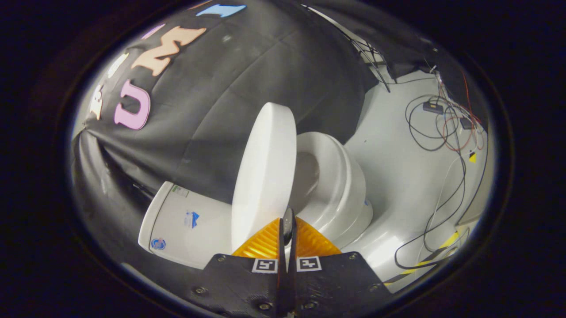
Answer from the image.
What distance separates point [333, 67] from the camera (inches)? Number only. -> 21
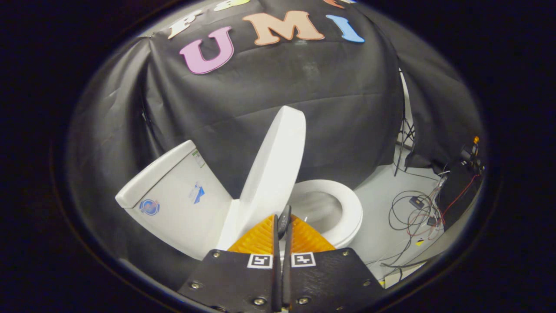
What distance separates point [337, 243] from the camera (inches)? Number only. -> 12
